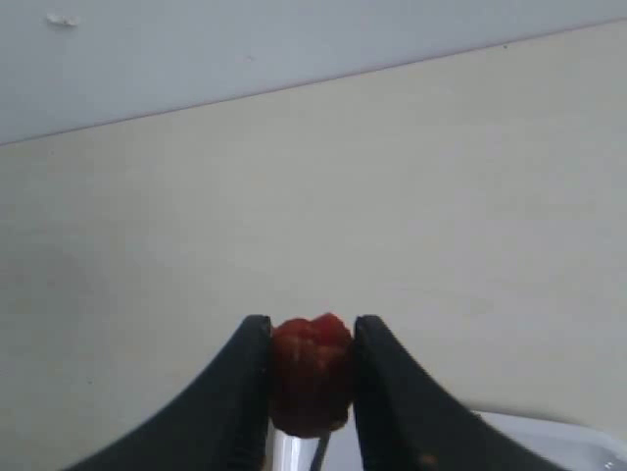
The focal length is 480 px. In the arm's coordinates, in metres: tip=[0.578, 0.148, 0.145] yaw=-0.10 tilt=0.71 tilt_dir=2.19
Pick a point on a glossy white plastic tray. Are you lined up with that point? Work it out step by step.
Glossy white plastic tray: at (580, 448)
Going straight down, the gripper lands at: (309, 344)
Offset right in the image: about 0.055 m
Offset up in the image: about -0.057 m
Image right, in the arm's axes = (cos(yaw), sin(yaw)) = (cos(-0.10), sin(-0.10)) = (0.995, -0.100)
Image up, in the arm's axes = (-sin(yaw), cos(yaw)) = (0.100, 0.995)
Move = offset right * image right + offset up * image up = 0.055 * (0.995, -0.100) + (-0.057) * (0.100, 0.995) = (0.049, -0.062) m
Target = tip + move = (0.578, 0.148) + (0.049, -0.062) = (0.627, 0.086) m
Length of the move = sqrt(0.049^2 + (-0.062)^2) = 0.079 m
Lined up (within 0.02 m)? 0.079 >= 0.02, so no
